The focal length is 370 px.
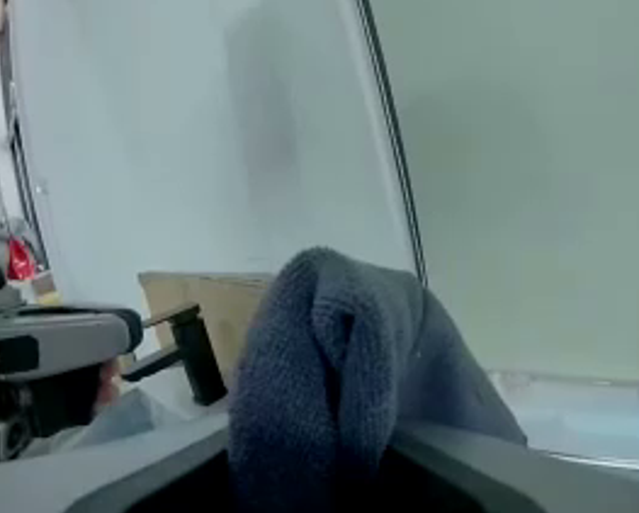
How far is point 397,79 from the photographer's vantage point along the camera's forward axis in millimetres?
563

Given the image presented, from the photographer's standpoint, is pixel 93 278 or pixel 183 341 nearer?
pixel 183 341

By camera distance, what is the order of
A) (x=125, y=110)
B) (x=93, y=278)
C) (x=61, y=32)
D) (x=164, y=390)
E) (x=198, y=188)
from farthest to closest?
(x=93, y=278), (x=61, y=32), (x=125, y=110), (x=198, y=188), (x=164, y=390)

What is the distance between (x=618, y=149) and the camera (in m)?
0.380

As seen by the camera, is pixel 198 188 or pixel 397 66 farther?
pixel 198 188

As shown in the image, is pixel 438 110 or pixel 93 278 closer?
pixel 438 110

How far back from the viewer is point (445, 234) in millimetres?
579

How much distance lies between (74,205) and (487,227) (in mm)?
1644

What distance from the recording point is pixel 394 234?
611 mm

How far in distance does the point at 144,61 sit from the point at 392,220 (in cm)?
82.2

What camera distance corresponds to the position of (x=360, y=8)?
0.561 metres

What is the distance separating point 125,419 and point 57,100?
4.640 feet

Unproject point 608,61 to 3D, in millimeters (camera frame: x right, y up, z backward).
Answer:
(367, 243, -357)

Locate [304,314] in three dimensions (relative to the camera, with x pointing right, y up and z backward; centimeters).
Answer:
(-0.3, -1.3, -7.8)

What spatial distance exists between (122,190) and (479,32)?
113.1 centimetres

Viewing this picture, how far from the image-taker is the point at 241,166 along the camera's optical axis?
0.774m

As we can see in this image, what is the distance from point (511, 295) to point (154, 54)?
3.297 feet

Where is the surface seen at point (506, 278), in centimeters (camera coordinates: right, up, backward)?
(28.7, -3.5, -52.7)

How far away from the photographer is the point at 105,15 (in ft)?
3.126

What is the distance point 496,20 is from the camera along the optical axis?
1.425 ft

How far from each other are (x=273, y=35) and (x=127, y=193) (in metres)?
0.767

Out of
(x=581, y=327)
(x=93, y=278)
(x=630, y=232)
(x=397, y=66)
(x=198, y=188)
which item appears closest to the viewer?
(x=630, y=232)

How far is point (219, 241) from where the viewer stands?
89.4 centimetres
